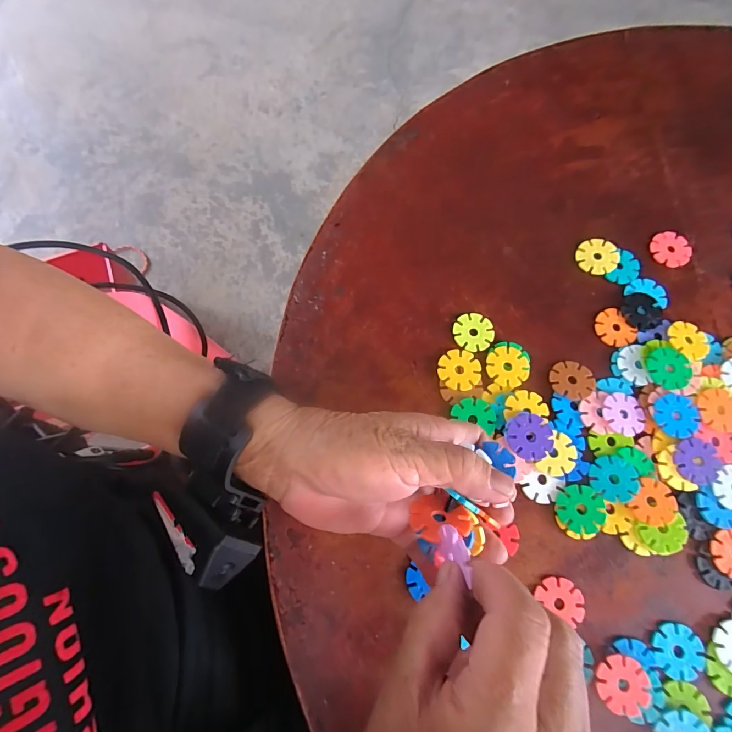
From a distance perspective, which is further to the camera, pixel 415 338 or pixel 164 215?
pixel 164 215

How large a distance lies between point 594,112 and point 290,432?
1.345 feet

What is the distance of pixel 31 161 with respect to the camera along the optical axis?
98.2 cm

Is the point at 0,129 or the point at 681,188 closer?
the point at 681,188

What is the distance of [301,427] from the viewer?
7.42 inches

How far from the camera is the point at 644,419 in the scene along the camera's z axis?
29.1 cm

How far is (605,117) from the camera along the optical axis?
0.375m

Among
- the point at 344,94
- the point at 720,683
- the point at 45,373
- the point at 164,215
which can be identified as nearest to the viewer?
the point at 45,373

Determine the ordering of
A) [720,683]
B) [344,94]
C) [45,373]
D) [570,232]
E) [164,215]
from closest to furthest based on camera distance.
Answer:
1. [45,373]
2. [720,683]
3. [570,232]
4. [164,215]
5. [344,94]

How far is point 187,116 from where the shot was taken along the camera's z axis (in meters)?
1.032

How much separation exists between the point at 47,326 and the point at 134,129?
1.108 m

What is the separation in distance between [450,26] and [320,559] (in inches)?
50.99

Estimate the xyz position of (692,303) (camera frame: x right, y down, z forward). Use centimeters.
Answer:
(26.1, -4.9, 32.3)

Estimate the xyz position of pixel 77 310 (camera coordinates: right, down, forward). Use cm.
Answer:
(-15.3, -2.9, 20.4)

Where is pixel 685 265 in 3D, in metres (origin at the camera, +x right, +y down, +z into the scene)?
(0.263, -0.082, 0.334)

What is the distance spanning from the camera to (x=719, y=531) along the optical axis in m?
0.269

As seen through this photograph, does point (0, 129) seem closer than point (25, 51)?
Yes

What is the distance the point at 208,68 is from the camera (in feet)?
3.587

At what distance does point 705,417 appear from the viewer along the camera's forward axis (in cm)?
28.7

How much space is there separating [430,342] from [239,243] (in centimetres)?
77.4

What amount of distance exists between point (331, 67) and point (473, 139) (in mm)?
942

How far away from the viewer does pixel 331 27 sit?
1.164 m

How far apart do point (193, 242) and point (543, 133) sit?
81.0 cm
